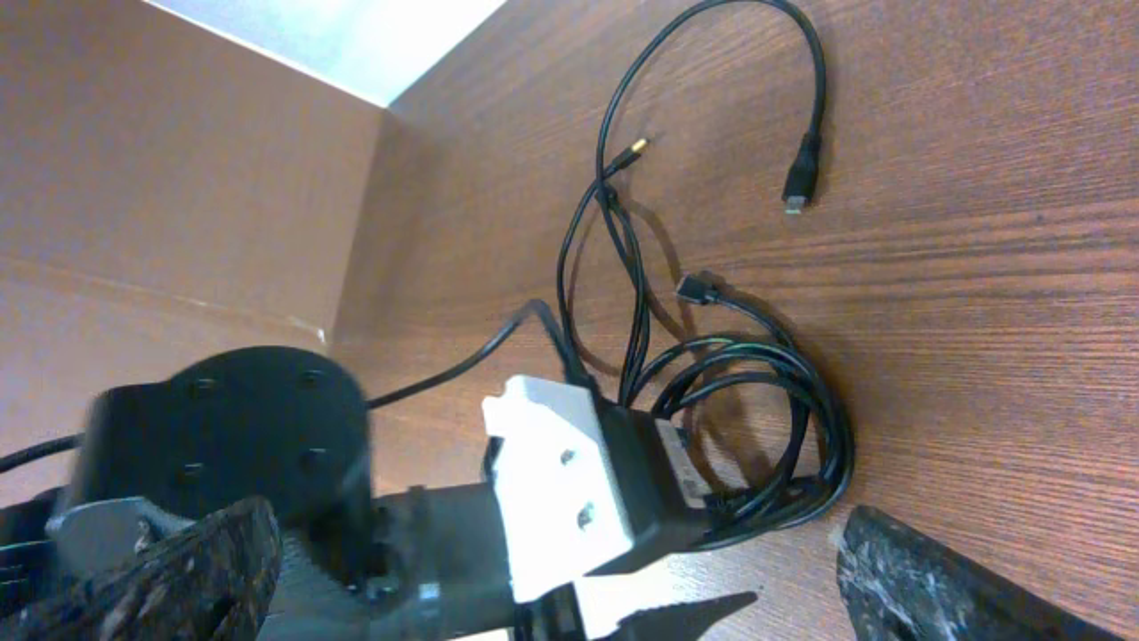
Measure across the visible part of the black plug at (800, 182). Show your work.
Real size ~ 4.4 cm
Edges: (793, 212), (813, 134)
Apparent size = sqrt((813 - 793)**2 + (212 - 134)**2) = 81 px
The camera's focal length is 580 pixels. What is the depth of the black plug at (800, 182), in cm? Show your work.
Distance from the camera = focal length * real size / apparent size = 580 * 4.4 / 81 = 31.5 cm
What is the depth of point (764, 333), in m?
0.318
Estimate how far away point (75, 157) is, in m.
0.762
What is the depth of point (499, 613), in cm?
20.4
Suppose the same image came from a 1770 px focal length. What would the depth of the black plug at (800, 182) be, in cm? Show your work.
Distance from the camera = focal length * real size / apparent size = 1770 * 4.4 / 81 = 96.1 cm
